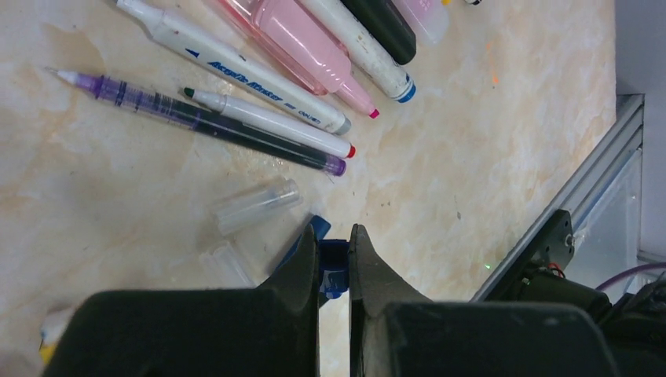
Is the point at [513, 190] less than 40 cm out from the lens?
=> yes
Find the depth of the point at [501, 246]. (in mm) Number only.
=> 305
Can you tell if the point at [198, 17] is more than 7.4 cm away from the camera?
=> yes
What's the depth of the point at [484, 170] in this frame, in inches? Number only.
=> 10.5
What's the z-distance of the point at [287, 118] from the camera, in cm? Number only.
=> 15.6
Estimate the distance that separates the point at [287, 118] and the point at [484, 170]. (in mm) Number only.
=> 179
